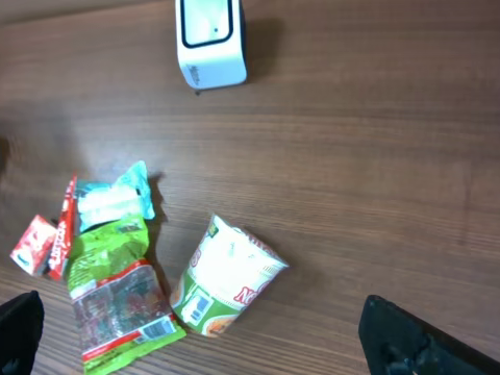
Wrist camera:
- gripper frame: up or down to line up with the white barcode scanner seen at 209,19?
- up
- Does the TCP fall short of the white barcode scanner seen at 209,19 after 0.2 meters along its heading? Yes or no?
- yes
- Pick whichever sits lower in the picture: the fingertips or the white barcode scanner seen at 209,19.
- the fingertips
